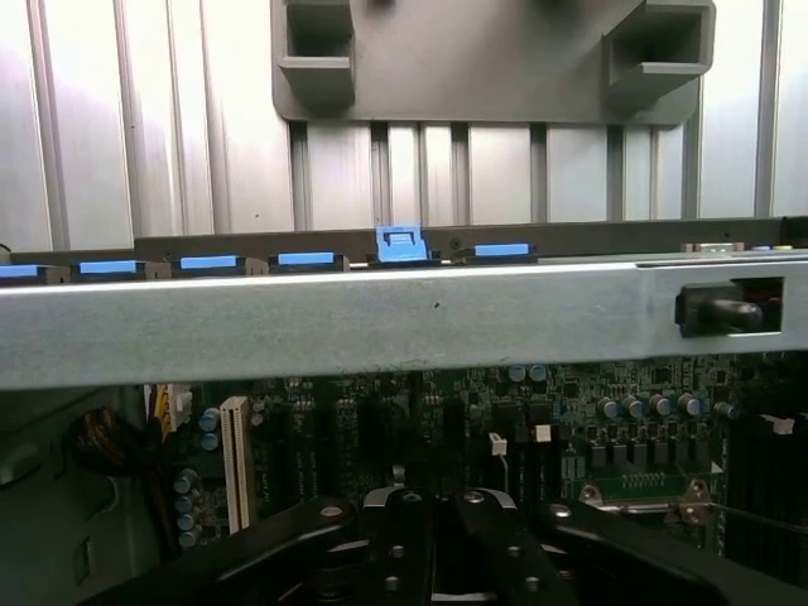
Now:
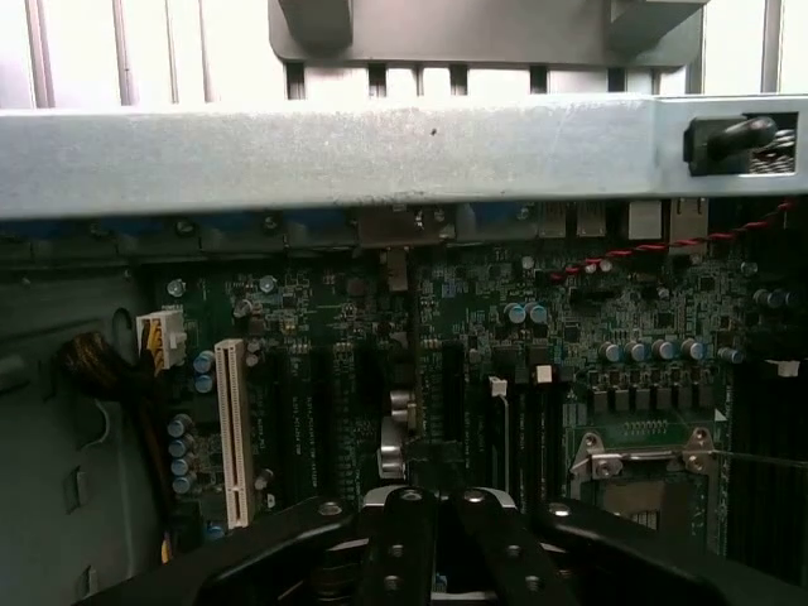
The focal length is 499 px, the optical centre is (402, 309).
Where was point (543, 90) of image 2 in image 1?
[543, 147]
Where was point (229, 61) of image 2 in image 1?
[233, 121]
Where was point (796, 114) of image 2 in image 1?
[781, 278]
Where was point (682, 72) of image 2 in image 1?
[679, 130]
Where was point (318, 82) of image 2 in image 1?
[321, 140]
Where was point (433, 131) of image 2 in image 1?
[436, 305]
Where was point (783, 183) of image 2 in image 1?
[770, 341]
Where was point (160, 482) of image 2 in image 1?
[167, 539]
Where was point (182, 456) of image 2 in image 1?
[188, 511]
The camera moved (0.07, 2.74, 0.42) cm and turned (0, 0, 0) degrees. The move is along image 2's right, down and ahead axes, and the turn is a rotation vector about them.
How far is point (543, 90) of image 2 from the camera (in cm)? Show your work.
Same point in image 1: (543, 147)
Lens distortion: small
Without the rotation = (543, 147) rotated by (0, 0, 0) degrees = (543, 147)
Parallax in y = 147 - 90 = 57 px
Pixels from centre = 147 - 309 = -162 px
Depth = (focal length * move down - pixels from centre * move ahead) / parallax = (499 * 2.74 - (-162) * 0.42) / 57 = (1367.26 - (-68.04)) / 57 = 1435.3 / 57 = 25.2 cm
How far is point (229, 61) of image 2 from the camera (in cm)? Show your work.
Same point in image 1: (233, 121)
Lens distortion: small
Without the rotation = (233, 121) rotated by (0, 0, 0) degrees = (233, 121)
Parallax in y = 121 - 61 = 60 px
Pixels from centre = 121 - 309 = -188 px
Depth = (focal length * move down - pixels from centre * move ahead) / parallax = (499 * 2.74 - (-188) * 0.42) / 60 = (1367.26 - (-78.96)) / 60 = 1446.22 / 60 = 24.1 cm
